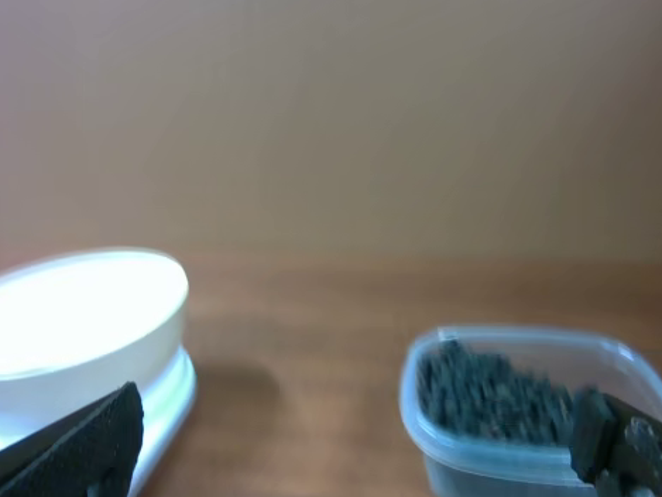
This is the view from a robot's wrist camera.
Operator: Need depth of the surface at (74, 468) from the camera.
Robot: 77 millimeters
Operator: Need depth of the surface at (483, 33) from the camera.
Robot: 508 millimeters
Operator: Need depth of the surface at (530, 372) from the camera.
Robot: 316 millimeters
